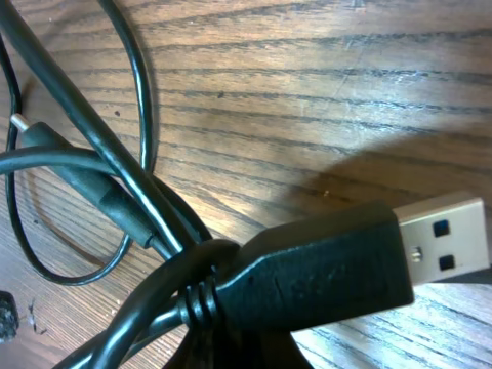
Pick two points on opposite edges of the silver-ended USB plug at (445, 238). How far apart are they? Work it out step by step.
True size ≈ 1.7 cm
Edges: (436, 198), (455, 276)
Size in the image = sqrt((455 - 436)^2 + (276 - 198)^2) = 80 px
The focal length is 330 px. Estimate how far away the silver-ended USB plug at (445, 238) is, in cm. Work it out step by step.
Distance from the camera = focal length * true size / size in the image = 330 * 1.7 / 80 = 7.0 cm
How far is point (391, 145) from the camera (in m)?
0.09
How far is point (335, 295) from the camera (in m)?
0.07
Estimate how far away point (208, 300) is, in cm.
6.8
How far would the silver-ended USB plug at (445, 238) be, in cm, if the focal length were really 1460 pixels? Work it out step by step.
Distance from the camera = focal length * true size / size in the image = 1460 * 1.7 / 80 = 31.0 cm
